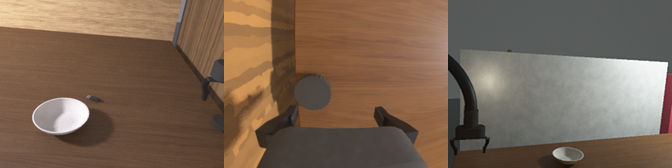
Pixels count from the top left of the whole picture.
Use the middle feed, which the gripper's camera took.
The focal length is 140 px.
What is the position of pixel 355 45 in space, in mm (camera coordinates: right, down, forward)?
(31, -59, 214)

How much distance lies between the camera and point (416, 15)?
0.198m

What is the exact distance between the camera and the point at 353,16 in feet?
0.652

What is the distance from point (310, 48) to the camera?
0.700 feet

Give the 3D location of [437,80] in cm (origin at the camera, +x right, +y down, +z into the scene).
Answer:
(20.9, -0.1, 24.0)

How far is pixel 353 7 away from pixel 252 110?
21.2 centimetres

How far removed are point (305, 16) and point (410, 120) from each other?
285mm

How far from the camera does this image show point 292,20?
1.141 feet

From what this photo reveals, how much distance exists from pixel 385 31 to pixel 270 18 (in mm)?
197

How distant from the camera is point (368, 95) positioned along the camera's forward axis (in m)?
0.244

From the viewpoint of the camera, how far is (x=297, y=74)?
0.745 ft

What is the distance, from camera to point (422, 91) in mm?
247

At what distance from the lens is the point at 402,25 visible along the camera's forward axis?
204mm

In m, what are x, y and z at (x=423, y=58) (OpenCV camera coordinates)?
(0.163, -0.042, 0.224)

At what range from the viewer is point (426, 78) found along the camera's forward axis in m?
0.238
